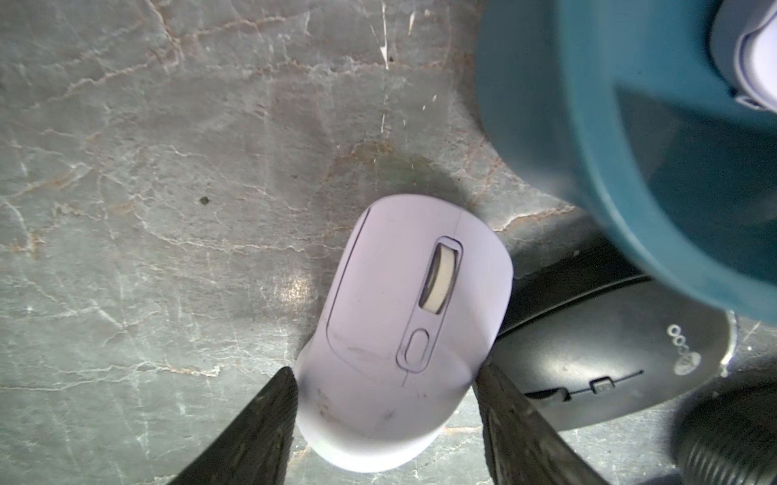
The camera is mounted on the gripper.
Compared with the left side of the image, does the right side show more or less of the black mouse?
More.
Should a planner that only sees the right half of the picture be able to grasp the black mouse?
Yes.
